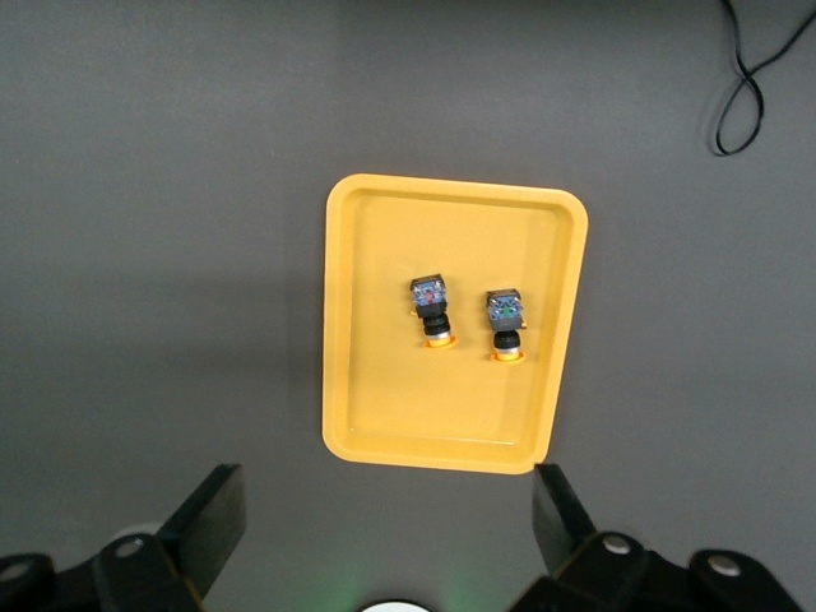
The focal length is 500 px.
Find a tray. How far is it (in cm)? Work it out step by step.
Location: (403, 404)
Endpoints: (436, 467), (460, 182)
Size in pixels = √((460 - 436)² + (467 - 182)²) = 286 px
Actual size ≈ 33.0 cm
Depth = focal length · actual size / size in pixels = 500 · 33.0 / 286 = 57.7 cm
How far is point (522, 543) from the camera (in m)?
0.65
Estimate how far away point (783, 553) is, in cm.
64.1
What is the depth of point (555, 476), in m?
0.14
